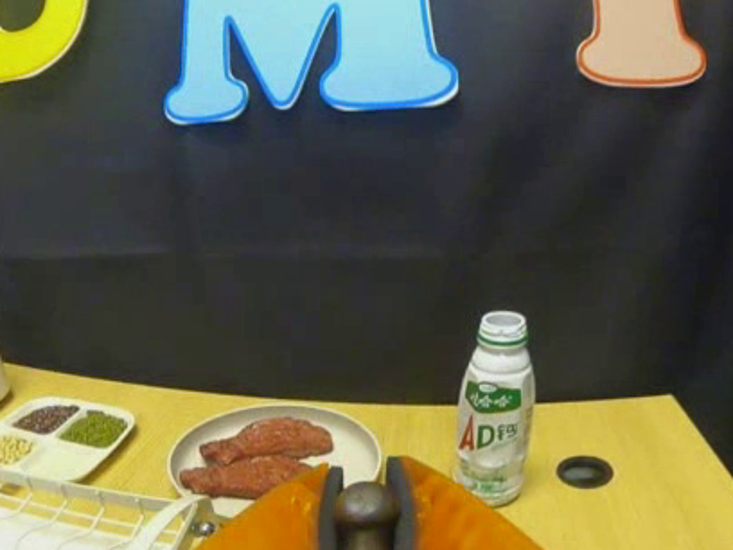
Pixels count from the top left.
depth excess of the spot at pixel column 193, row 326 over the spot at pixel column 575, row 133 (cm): 12.9
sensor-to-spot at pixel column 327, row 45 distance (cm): 57.8
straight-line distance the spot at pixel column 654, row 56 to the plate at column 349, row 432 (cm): 55.2
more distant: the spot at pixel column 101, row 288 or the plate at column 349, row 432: spot at pixel column 101, row 288
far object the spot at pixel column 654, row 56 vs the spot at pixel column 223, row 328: spot at pixel column 223, row 328
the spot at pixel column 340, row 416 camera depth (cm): 58.4
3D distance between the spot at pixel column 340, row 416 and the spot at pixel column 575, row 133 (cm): 41.2
